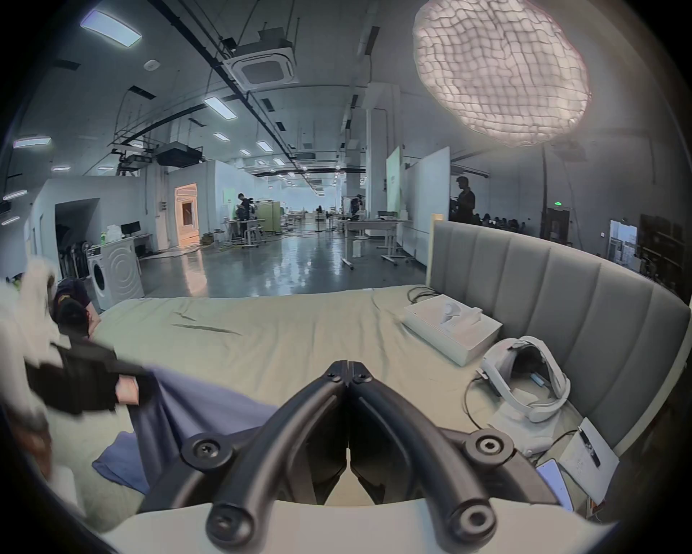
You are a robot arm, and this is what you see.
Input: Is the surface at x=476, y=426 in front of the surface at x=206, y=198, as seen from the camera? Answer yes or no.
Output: yes
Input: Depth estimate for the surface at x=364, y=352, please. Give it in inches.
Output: 22.5 inches
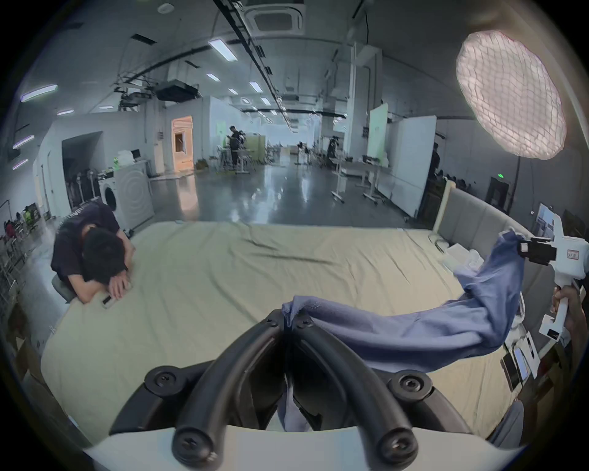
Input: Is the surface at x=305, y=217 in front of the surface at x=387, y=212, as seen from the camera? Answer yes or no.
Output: yes
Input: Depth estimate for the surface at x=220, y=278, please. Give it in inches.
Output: 21.9 inches
